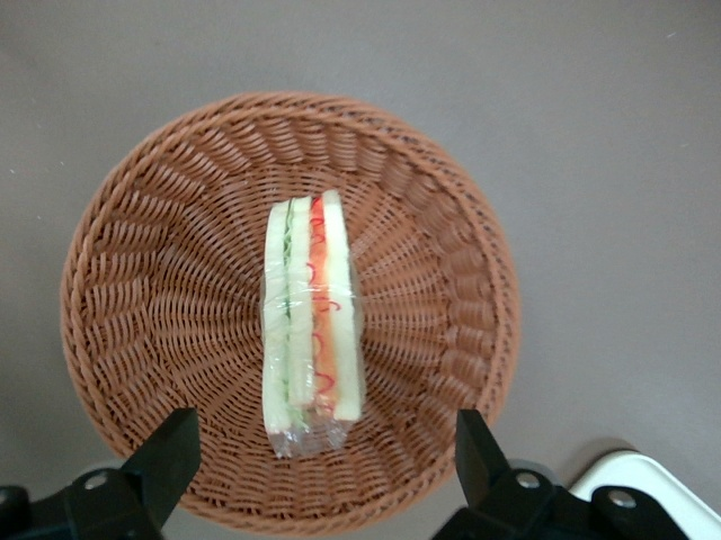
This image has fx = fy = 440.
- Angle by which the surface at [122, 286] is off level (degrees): 61
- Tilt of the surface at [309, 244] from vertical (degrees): 49
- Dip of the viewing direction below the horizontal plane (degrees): 83
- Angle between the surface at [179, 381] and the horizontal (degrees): 7
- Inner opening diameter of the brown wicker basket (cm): 27.3
